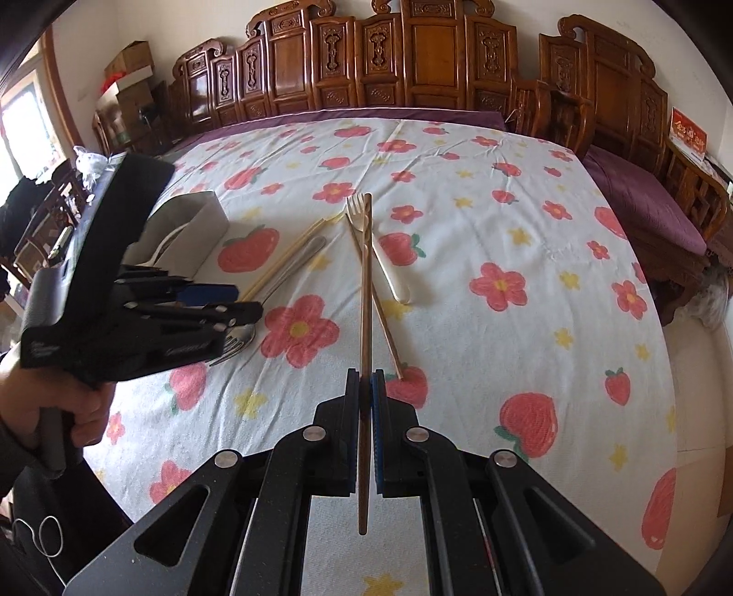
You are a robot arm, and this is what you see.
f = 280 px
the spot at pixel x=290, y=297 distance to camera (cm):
25.2
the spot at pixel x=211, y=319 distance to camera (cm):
15.1
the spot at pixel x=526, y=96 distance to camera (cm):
55.0
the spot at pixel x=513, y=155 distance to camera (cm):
39.9
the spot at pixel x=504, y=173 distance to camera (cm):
35.8
